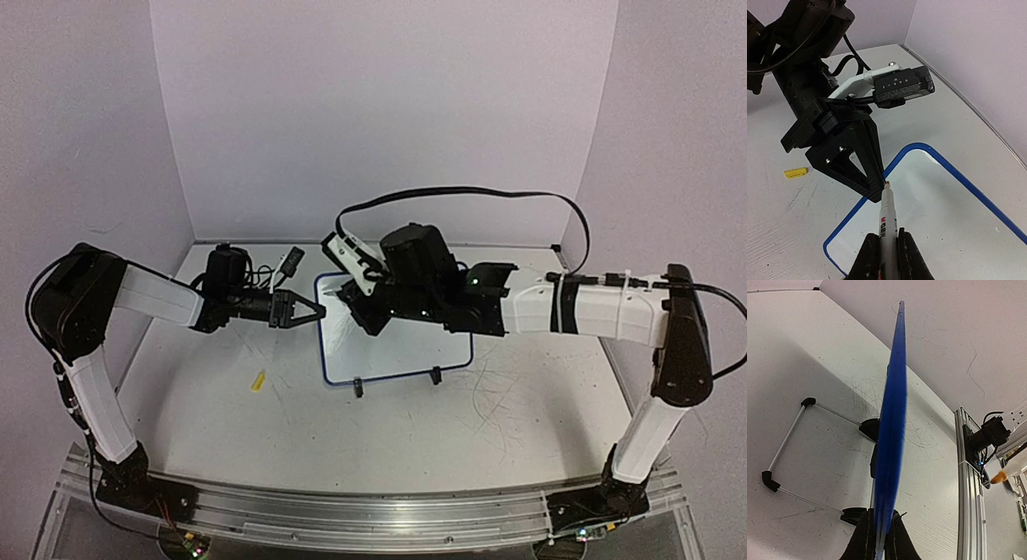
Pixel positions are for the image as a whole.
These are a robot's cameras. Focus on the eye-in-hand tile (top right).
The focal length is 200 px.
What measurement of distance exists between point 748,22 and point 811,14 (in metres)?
0.088

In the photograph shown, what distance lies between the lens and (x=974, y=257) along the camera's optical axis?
6.35 inches

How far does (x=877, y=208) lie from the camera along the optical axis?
201mm

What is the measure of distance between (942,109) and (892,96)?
378 mm

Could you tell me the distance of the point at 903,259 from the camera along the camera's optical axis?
0.069 metres

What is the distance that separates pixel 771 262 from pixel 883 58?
0.606 meters

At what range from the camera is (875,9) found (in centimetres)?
53.9

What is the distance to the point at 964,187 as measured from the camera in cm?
16.1

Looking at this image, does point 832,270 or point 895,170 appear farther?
point 832,270

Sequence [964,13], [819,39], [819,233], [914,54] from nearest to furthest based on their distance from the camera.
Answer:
[819,39] < [819,233] < [964,13] < [914,54]

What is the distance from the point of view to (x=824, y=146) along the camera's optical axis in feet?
0.594

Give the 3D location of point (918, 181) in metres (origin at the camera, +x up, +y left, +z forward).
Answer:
(-0.038, -0.029, 0.179)

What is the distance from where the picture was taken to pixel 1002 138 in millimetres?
529

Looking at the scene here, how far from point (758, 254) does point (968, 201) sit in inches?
12.29

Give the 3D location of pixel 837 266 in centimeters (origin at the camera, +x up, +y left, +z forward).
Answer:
(-17.8, 7.0, 23.9)

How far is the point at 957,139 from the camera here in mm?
464

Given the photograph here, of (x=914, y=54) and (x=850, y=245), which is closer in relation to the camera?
(x=850, y=245)
